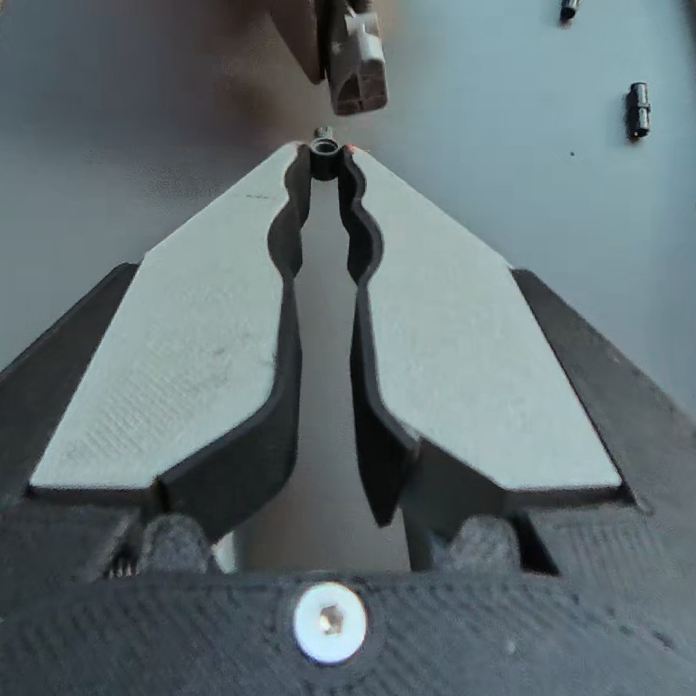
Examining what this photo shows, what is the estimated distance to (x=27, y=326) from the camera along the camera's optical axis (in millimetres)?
170

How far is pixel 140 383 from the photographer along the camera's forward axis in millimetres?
77

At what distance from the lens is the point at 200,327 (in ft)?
0.279

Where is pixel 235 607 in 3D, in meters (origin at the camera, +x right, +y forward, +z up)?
(-0.010, 0.057, -0.021)

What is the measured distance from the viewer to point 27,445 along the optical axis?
0.233 ft

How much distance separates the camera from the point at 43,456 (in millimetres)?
70

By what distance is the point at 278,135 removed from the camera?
0.175 meters

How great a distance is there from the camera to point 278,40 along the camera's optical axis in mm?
180

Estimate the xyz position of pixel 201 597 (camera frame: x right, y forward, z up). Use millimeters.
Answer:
(-13, 57, -20)

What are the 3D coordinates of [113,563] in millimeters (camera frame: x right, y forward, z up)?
(-23, 64, -20)

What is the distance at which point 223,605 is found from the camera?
0.187ft

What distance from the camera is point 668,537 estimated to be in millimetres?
67
